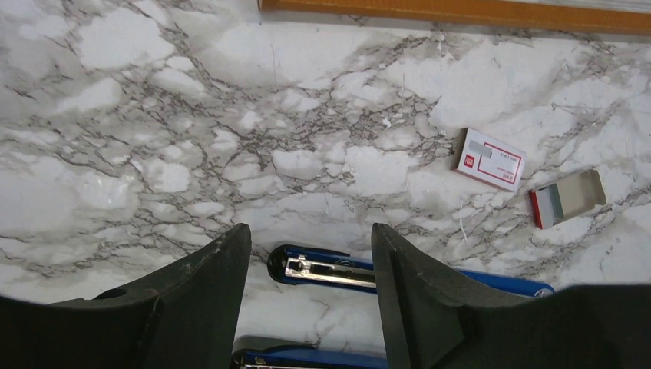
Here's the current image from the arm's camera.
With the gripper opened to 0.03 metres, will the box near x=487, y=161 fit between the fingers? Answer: No
